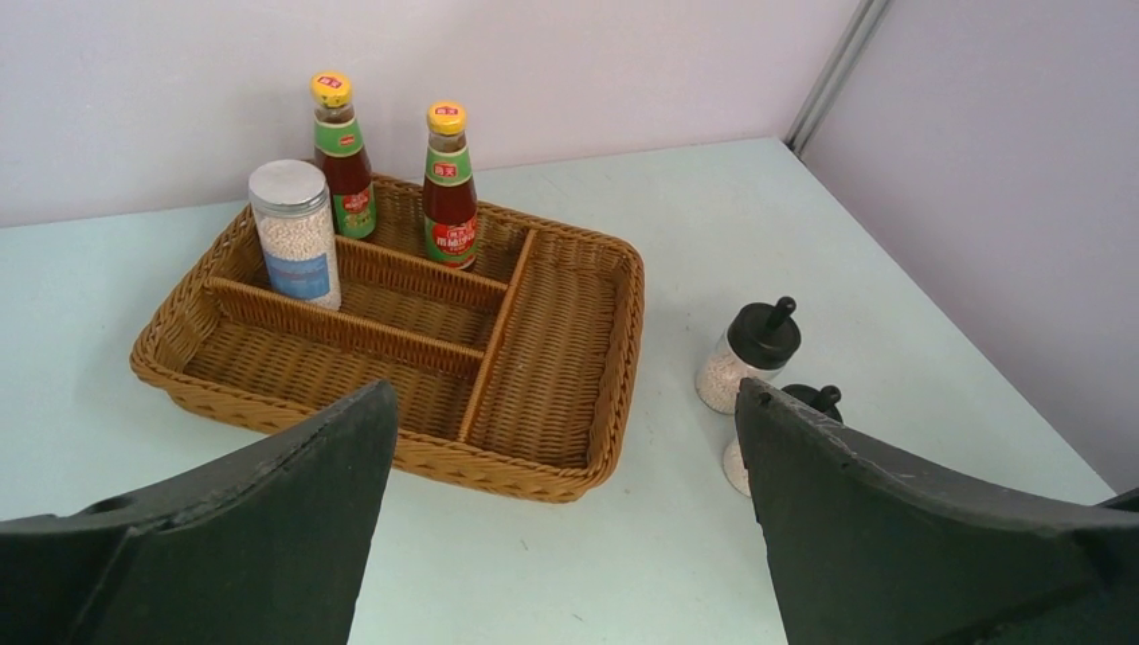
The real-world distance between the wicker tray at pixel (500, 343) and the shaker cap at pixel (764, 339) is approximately 10 in.
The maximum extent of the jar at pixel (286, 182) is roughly 5 in.
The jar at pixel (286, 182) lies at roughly 18 in from the camera.
